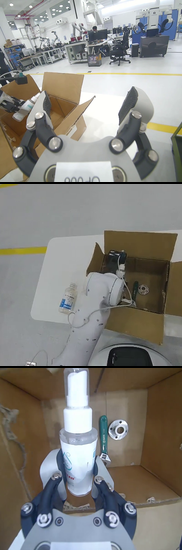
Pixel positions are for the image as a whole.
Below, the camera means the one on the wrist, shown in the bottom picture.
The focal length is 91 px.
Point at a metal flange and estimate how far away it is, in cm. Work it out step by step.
Location: (118, 430)
Opposite edges: (108, 429), (128, 429)
Size in pixels = 128 - 108 = 20 px
Actual size: about 5.7 cm
Depth = focal length * actual size / size in pixels = 91 * 5.7 / 20 = 25.9 cm
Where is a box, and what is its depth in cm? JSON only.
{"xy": [165, 420], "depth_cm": 18.1}
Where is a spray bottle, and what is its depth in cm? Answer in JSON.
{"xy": [77, 448], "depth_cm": 8.7}
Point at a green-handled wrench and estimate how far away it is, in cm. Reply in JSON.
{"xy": [103, 437], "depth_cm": 26.7}
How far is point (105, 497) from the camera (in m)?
0.074
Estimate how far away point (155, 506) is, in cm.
14.3
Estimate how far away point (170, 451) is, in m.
0.175
